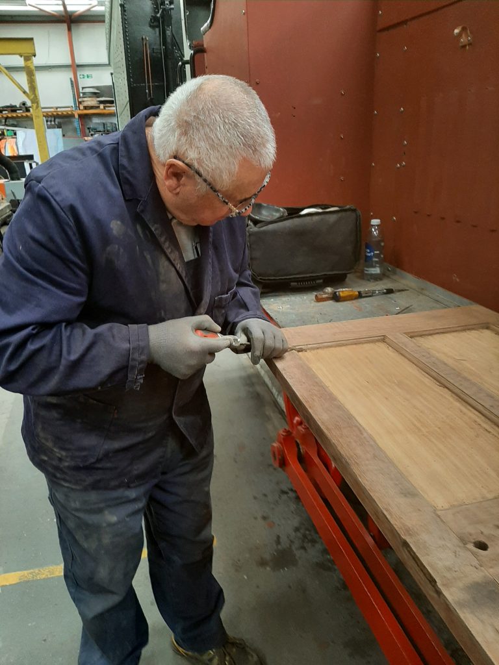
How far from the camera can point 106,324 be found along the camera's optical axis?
1.03 m

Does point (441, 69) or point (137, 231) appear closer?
point (137, 231)

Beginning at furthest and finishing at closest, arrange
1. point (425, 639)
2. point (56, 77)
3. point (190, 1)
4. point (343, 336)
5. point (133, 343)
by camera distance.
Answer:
point (56, 77) → point (190, 1) → point (343, 336) → point (425, 639) → point (133, 343)

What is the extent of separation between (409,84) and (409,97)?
6cm

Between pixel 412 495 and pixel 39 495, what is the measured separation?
2077 mm

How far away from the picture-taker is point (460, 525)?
0.83 meters

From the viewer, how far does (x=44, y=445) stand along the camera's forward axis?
3.90ft

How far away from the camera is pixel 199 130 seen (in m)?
0.92

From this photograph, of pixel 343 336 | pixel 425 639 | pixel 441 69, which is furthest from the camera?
pixel 441 69

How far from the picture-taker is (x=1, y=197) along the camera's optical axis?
650 cm

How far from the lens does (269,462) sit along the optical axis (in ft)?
8.56

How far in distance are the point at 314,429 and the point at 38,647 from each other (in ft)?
4.29

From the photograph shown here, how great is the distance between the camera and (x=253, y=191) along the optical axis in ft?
3.43

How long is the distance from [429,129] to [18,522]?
2600 millimetres

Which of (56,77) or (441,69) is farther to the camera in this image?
(56,77)

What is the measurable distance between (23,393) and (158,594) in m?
0.89

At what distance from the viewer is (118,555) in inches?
48.5

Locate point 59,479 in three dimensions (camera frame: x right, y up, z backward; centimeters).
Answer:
(-47, -36, -120)

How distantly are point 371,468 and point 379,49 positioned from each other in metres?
2.38

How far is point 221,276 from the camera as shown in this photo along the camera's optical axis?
50.2 inches

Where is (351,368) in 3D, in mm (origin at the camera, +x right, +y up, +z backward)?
(303, -107, -1452)

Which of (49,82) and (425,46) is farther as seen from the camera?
(49,82)

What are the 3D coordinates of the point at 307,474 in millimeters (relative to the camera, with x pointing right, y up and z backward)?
(227, -553, -1899)
